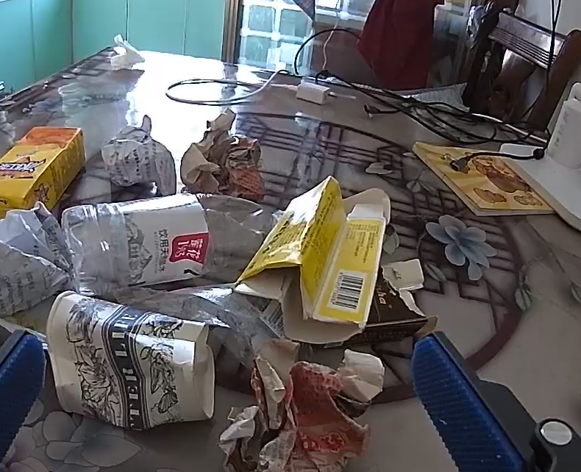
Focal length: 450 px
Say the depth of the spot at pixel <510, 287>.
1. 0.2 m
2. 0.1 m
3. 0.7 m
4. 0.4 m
4
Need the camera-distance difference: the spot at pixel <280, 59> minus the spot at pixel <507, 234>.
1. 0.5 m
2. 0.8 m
2
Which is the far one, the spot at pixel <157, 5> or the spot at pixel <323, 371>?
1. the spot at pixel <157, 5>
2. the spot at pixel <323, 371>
1
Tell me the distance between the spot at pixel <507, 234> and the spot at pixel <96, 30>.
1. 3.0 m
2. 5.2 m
1
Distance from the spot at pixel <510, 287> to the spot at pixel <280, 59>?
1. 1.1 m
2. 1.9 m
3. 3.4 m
1
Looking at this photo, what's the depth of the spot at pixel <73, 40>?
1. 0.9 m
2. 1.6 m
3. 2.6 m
3
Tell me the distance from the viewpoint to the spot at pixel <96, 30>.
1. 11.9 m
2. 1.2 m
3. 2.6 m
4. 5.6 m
3
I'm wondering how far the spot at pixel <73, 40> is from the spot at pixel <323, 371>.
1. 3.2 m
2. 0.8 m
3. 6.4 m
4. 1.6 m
1
